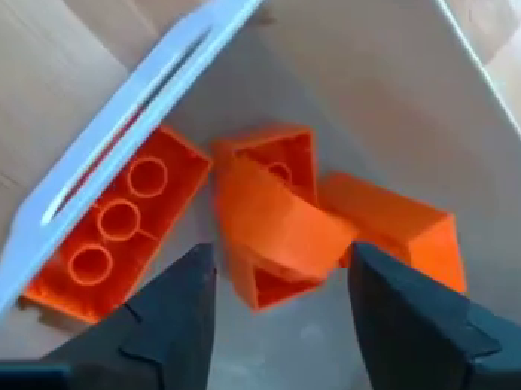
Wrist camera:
Input: Required end-effector translation to the white tray near (396, 45)?
Output: Right: 3.4 centimeters, up: 4.3 centimeters and forward: 4.8 centimeters.
